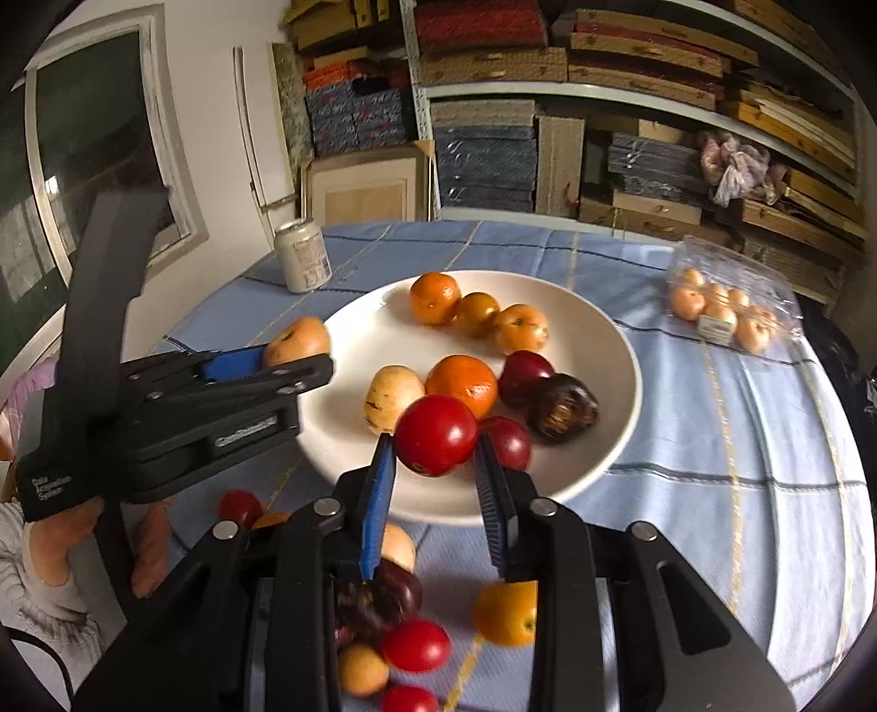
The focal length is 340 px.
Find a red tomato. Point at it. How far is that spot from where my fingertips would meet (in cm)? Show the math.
Where the fingertips would meet: pixel (436, 453), depth ≈ 12.9 cm
Red tomato: pixel (436, 436), depth ≈ 11.2 cm
Forward = object depth - fingertip depth = 11.2 - 12.9 = -1.7 cm
Right of the fingertips ≈ 0.0 cm
Down from the fingertips ≈ -1.1 cm
Straight-line distance = sqrt(forward^2 + right^2 + down^2) = sqrt((-1.7)^2 + 0.0^2 + (-1.1)^2) = 2.0 cm
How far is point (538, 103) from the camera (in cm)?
92.7
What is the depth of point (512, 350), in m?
0.25
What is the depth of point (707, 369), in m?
0.24
